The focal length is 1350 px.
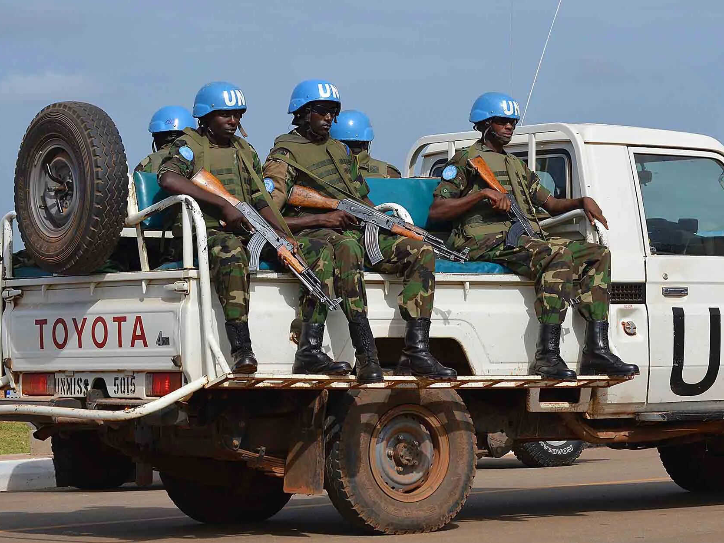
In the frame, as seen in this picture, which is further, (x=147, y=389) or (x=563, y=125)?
(x=563, y=125)

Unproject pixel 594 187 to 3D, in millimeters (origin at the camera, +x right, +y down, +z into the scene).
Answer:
(1475, -531, 8529)

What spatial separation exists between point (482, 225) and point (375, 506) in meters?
1.99

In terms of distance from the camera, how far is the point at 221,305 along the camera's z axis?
22.9ft

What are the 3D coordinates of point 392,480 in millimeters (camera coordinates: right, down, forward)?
(173, 1172, 7560)

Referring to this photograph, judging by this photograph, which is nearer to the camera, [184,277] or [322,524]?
[184,277]

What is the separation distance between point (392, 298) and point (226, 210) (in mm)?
1065

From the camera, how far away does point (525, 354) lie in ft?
26.3

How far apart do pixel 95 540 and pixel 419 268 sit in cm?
241

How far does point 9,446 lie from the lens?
15.2 metres

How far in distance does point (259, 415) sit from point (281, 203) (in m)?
1.35

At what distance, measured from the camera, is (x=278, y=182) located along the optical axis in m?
8.01

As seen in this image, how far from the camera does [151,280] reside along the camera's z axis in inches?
280

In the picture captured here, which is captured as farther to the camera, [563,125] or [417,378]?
[563,125]

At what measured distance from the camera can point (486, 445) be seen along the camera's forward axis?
8432 millimetres

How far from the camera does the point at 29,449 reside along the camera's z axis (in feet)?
48.4

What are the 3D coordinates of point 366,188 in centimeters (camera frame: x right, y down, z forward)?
(3, -51, 831)

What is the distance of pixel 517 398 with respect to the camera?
8.26m

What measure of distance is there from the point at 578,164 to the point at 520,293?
42.1 inches

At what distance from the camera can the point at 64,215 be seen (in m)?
7.42

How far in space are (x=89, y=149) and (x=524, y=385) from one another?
2.82 metres
